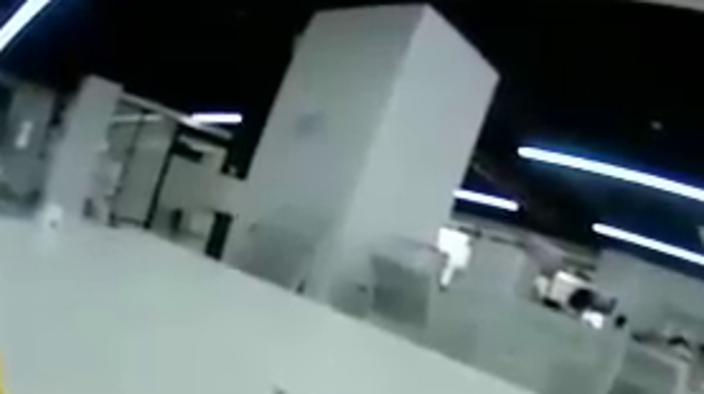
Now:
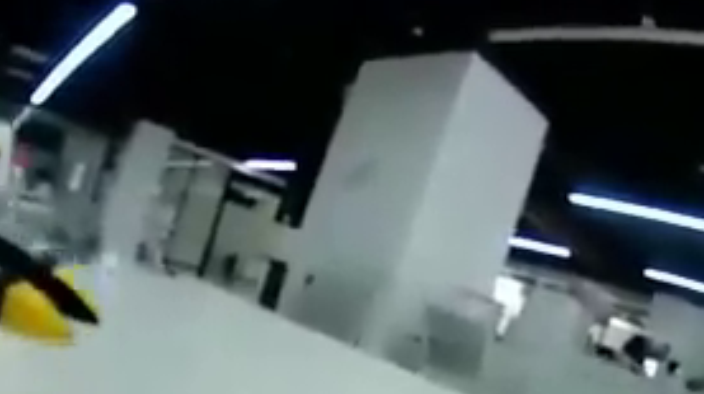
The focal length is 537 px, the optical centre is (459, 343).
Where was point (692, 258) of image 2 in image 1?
[642, 214]
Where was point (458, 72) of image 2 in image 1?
[410, 24]
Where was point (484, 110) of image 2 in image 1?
[434, 63]
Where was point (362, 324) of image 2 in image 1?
[305, 273]
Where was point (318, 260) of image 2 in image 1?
[263, 211]
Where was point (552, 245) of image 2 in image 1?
[499, 198]
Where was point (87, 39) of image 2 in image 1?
out of view
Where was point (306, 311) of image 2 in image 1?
[250, 261]
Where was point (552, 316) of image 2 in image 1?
[498, 268]
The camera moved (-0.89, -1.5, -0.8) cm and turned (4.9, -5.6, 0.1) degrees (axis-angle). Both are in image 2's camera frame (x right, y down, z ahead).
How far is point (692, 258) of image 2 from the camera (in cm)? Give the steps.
In image 1: (642, 214)
Lens distortion: too large to triangulate
Depth ~ 416.4 cm
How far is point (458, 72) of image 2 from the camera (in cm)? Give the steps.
In image 1: (410, 24)
Lens distortion: too large to triangulate
Depth ~ 282.4 cm
